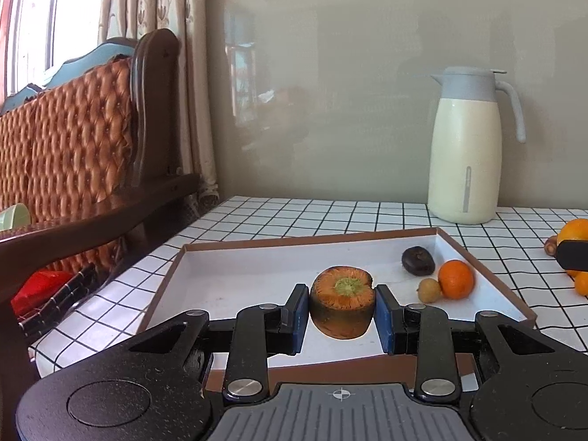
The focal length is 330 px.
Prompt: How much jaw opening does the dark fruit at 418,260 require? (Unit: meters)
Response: approximately 0.041 m

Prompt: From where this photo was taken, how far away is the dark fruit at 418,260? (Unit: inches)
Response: approximately 15.4 in

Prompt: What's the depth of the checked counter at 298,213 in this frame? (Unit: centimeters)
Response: approximately 62.7 cm

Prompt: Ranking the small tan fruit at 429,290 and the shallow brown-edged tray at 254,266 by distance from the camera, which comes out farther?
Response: the shallow brown-edged tray

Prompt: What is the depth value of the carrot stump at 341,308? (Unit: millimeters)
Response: approximately 136 mm

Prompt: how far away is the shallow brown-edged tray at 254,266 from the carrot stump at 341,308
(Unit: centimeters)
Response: approximately 28.3 cm

